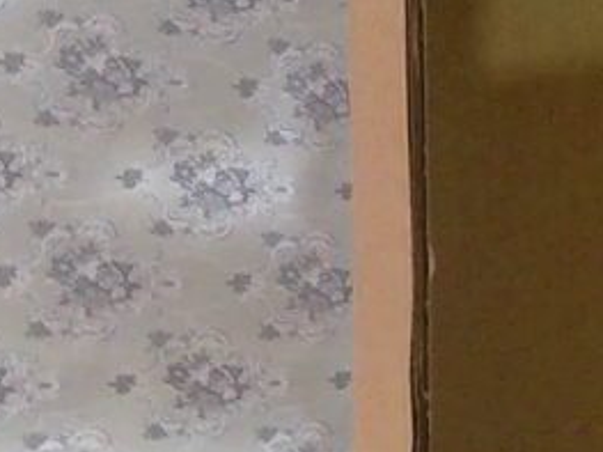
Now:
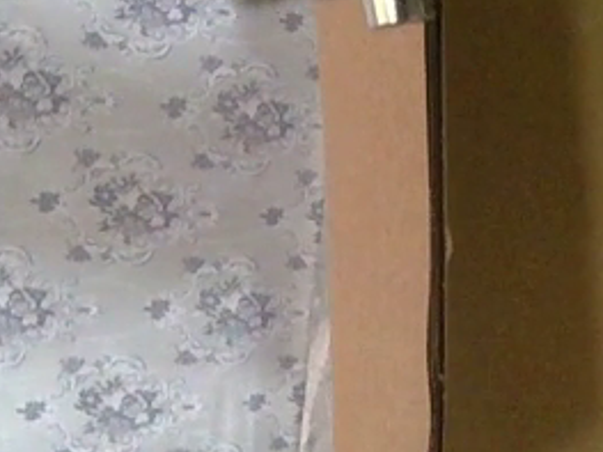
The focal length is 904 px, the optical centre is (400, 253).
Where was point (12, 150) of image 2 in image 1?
[89, 337]
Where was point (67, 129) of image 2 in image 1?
[140, 314]
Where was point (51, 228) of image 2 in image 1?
[128, 409]
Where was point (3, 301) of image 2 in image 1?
out of view
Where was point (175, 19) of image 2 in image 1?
[236, 200]
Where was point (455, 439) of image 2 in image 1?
out of view
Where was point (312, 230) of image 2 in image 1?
hidden
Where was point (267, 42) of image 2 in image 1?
[324, 213]
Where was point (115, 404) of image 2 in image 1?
out of view
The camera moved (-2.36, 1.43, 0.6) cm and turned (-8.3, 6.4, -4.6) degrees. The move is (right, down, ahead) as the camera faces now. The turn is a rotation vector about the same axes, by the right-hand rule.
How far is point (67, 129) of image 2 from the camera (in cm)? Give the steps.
In image 1: (140, 314)
Lens distortion: small
Without the rotation = (140, 314) rotated by (8.3, -6.4, 4.6) degrees = (27, 156)
Disparity in x = 27 − 67 = -40 px
Pixels from centre = 27 − 400 = -373 px
Depth = (focal length × move right − pixels from centre × move ahead) / disparity = (904 × (-2.36) − (-373) × 0.6) / (-40) = (-2133.44 − (-223.8)) / (-40) = -1909.64 / (-40) = 47.7 cm
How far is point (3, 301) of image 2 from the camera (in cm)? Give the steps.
In image 1: out of view, so can't triangulate
Depth by eye ≈ 48.1 cm
